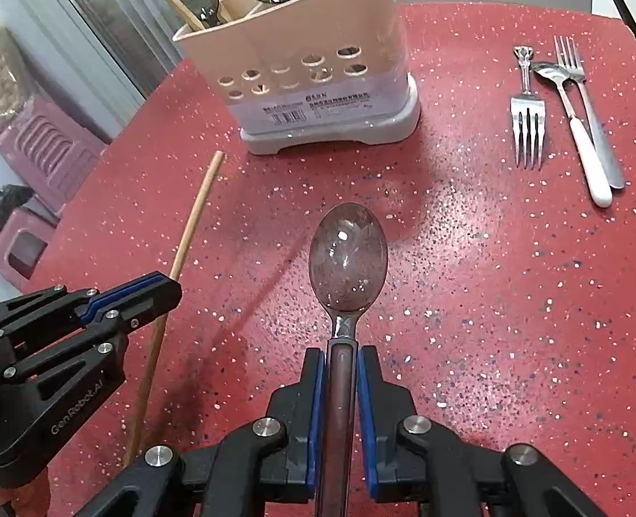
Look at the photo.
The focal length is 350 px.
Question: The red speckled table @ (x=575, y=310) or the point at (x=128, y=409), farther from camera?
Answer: point at (x=128, y=409)

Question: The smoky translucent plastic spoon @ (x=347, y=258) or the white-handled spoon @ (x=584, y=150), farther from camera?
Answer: white-handled spoon

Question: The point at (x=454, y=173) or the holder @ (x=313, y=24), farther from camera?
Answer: point at (x=454, y=173)

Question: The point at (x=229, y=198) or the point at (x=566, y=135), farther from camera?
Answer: point at (x=229, y=198)

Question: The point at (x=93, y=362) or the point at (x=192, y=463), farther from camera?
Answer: point at (x=93, y=362)

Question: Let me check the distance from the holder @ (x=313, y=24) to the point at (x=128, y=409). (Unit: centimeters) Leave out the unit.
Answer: 29.4

